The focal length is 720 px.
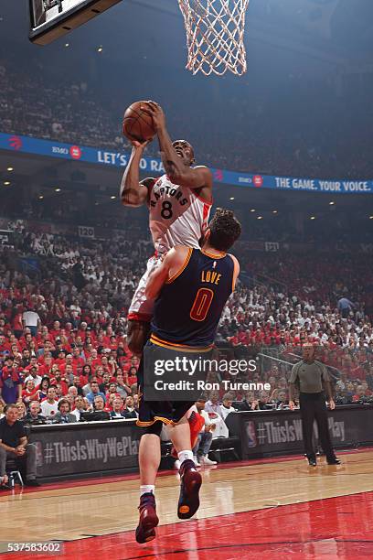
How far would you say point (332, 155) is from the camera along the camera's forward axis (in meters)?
32.8

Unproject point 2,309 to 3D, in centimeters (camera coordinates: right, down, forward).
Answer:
(-418, 67, 1623)

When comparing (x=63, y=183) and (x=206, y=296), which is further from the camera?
(x=63, y=183)

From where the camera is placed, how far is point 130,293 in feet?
66.5

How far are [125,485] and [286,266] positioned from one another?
66.5 feet

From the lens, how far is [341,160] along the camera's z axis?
32.5 metres

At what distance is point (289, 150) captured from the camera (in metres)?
32.1

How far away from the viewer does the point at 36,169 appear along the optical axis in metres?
24.6

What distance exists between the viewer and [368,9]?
32.9 meters

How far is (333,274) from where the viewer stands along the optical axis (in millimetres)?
28641

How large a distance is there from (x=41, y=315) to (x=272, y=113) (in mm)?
20018

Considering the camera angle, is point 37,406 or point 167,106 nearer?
point 37,406

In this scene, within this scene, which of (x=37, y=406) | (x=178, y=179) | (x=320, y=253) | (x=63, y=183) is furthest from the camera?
(x=320, y=253)

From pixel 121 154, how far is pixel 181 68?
29.7ft

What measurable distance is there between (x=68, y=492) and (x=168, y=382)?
404 cm

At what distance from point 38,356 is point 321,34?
24967 millimetres

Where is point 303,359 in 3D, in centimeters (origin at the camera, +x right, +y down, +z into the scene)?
(171, 115, 1041)

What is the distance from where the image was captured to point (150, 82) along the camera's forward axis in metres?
31.2

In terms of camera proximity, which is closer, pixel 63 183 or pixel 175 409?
pixel 175 409

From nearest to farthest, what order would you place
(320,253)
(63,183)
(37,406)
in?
(37,406) → (63,183) → (320,253)

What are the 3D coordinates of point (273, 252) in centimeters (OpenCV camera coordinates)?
(352, -112, 2884)

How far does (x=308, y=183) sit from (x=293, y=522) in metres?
25.0

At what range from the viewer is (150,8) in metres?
28.6
